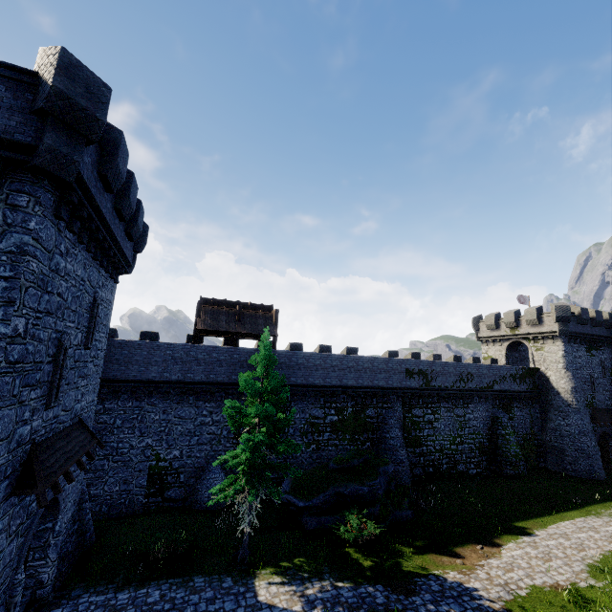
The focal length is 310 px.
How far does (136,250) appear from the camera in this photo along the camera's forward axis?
57.5 feet

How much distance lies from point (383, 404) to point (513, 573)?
13431 millimetres

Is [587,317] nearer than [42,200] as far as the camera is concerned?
No

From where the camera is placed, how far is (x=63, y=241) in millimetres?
9547

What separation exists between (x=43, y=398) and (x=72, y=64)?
31.4ft

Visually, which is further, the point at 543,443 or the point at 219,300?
the point at 543,443

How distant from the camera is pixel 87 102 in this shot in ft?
27.5

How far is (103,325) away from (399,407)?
23.5 meters

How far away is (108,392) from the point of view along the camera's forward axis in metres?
19.7

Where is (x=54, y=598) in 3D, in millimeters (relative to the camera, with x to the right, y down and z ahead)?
(-9677, 11262, 11797)

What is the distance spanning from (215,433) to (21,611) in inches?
458

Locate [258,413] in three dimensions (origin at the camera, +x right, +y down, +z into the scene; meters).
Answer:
(-2.26, 5.14, 14.62)

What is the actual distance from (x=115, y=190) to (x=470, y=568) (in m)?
22.8

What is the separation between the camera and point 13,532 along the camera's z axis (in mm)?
8680

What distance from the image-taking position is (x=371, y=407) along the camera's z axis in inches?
1038

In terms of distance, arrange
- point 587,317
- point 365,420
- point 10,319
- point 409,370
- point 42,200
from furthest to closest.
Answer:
point 587,317 > point 409,370 > point 365,420 > point 42,200 > point 10,319

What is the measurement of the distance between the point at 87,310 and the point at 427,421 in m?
27.7

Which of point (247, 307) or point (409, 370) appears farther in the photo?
point (409, 370)

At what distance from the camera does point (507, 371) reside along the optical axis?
32312 mm

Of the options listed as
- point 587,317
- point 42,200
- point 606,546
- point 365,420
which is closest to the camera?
point 42,200

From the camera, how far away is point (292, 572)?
1355 cm

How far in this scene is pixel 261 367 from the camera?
610 inches

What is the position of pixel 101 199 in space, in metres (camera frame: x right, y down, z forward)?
(-7.38, -3.85, 11.06)
